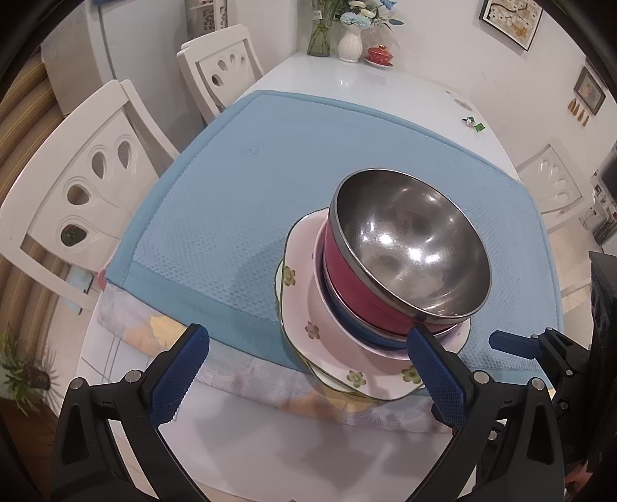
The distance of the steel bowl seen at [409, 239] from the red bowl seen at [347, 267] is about 8 cm.
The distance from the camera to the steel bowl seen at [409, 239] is 17 cm.
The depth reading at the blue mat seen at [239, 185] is 30 cm.
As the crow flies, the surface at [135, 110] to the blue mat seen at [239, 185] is 29 cm.
